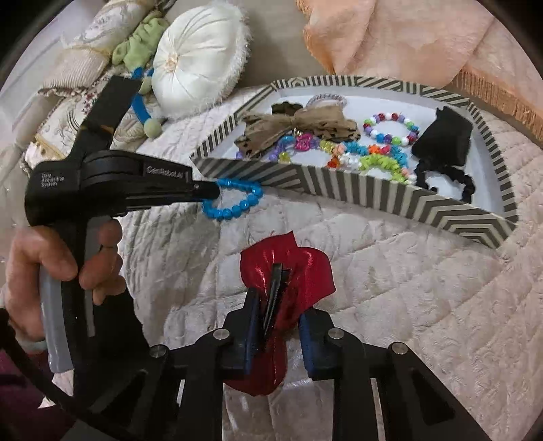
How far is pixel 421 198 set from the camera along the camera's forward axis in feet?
0.357

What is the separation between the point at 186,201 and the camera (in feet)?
0.633

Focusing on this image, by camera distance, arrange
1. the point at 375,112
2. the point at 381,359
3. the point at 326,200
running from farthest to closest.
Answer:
the point at 375,112 → the point at 326,200 → the point at 381,359

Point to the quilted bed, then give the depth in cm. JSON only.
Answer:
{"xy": [390, 271], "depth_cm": 12.2}

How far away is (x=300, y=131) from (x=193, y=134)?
26.6 cm

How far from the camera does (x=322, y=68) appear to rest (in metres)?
0.345

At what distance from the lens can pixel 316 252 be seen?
113 millimetres

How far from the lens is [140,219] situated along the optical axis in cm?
25.9

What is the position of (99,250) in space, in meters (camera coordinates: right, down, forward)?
(-0.116, 0.006, 0.105)

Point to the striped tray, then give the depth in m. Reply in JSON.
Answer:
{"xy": [339, 190], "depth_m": 0.151}

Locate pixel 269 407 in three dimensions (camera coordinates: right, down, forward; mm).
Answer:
(-2, 103, 99)

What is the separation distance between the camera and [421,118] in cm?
18.4

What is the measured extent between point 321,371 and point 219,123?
414 millimetres

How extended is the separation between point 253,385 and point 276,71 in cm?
62.2

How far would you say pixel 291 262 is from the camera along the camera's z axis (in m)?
0.115

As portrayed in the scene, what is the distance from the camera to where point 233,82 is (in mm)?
373

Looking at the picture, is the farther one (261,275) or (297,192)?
(297,192)

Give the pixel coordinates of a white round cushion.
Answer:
(200, 51)

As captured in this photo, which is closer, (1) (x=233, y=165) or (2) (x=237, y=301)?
(2) (x=237, y=301)

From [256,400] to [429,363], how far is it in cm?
10.9

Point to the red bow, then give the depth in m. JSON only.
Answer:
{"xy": [287, 271], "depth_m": 0.110}
